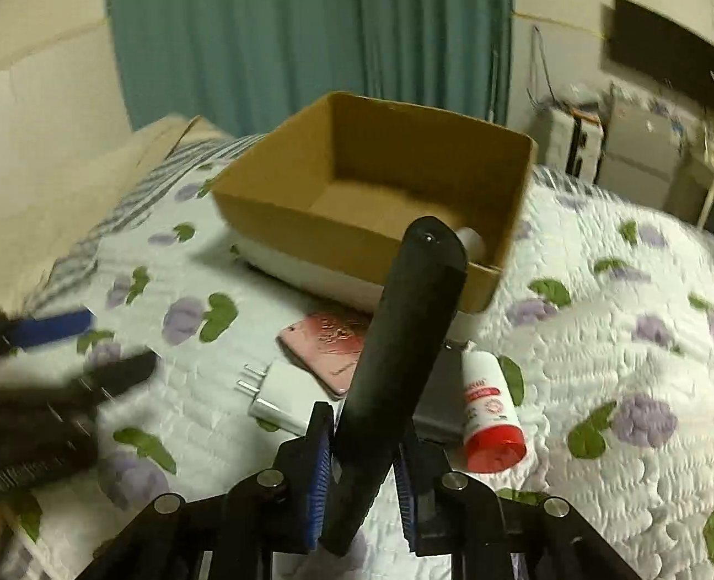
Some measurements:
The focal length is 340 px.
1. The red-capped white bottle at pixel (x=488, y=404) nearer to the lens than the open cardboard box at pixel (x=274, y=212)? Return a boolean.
true
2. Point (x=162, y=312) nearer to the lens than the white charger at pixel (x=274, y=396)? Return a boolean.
false
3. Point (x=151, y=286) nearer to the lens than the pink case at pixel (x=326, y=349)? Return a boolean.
false
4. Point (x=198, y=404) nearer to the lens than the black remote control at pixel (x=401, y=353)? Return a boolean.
false
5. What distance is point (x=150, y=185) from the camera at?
50.4 centimetres
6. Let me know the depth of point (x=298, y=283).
27.5 centimetres
